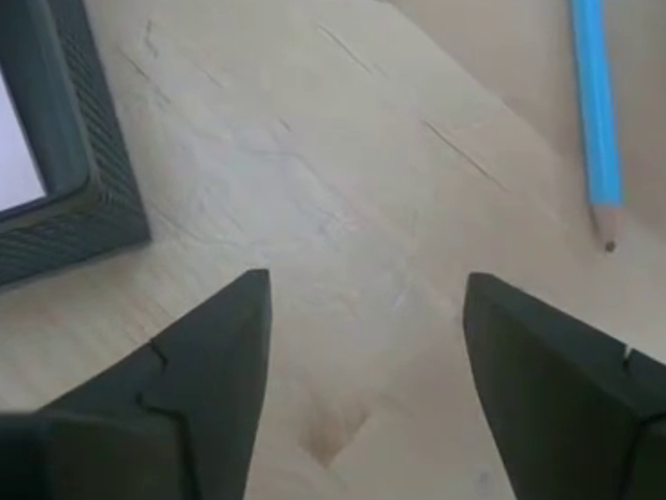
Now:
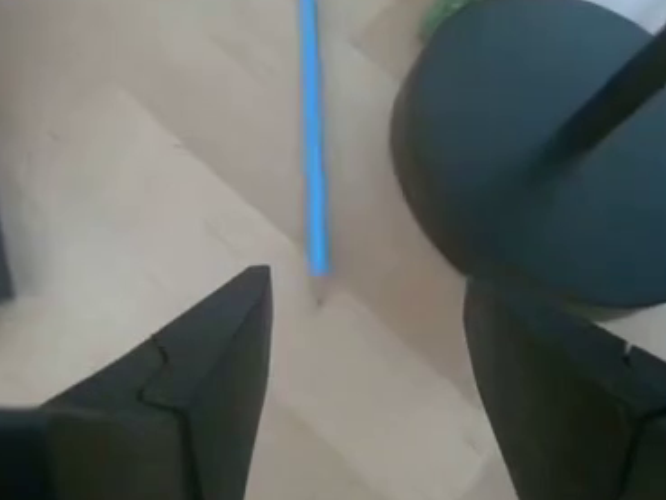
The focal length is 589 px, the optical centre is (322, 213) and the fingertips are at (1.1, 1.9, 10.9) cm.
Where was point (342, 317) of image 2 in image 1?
[637, 261]
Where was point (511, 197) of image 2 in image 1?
out of view
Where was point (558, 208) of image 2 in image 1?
out of view
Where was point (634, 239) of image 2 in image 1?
out of view
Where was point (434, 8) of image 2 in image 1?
out of view
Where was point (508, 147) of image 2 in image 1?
out of view
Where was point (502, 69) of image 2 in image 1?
out of view
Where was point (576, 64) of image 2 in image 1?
out of view
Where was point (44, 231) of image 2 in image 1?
[184, 138]
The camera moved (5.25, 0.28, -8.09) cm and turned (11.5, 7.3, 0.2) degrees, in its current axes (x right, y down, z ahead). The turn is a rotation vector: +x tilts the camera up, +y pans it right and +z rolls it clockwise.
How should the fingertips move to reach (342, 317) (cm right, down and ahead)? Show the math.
Match in image 1: (637, 261)
Lens distortion: small
Corrected for the turn = (637, 261) rotated by (-11.5, -7.3, -0.2) degrees = (556, 376)
Disparity in x = 556 − 342 = 214 px
Pixels from centre = 556 − 322 = 234 px
Depth = (focal length × move right − pixels from centre × move ahead) / disparity = (589 × 5.25 − 234 × (-8.09)) / 214 = (3092.25 − (-1893.06)) / 214 = 4985.31 / 214 = 23.3 cm
Right of the camera = (x − centre x) × depth / focal length = (342 − 322) × 23.3 / 589 = 0.8 cm
Down from the camera = (y − centre y) × depth / focal length = (317 − 213) × 23.3 / 589 = 4.1 cm
From the fingertips = (right, down, depth) − fingertips = (0.8, 4.1, 23.3) − (1.1, 1.9, 10.9) = (-0.3, 2.2, 12.4) cm
Between the fingers? no
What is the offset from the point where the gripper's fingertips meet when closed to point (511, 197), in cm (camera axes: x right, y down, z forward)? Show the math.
Match in image 1: out of view, so can't triangulate
Depth ≈ 23.4 cm
Right of the camera = (x − centre x) × depth / focal length = (511 − 322) × 23.4 / 589 = 7.5 cm
Down from the camera = (y − centre y) × depth / focal length = (197 − 213) × 23.4 / 589 = -0.6 cm
From the fingertips = (right, down, depth) − fingertips = (7.5, -0.6, 23.4) − (1.1, 1.9, 10.9) = (6.4, -2.5, 12.5) cm
Between the fingers? no
